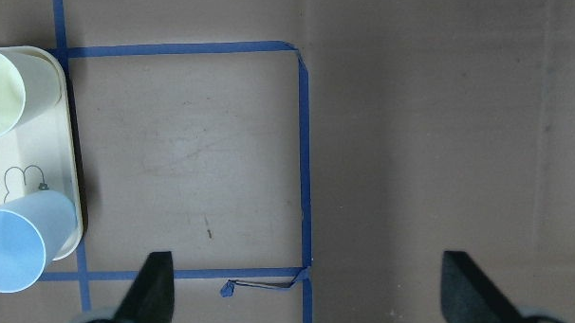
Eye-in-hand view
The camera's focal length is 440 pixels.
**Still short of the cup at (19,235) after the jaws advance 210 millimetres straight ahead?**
yes

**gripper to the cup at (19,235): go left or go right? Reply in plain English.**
I'd say left.

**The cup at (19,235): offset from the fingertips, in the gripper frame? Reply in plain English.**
It's 273 millimetres to the left, 107 millimetres down and 267 millimetres forward in the gripper's frame.

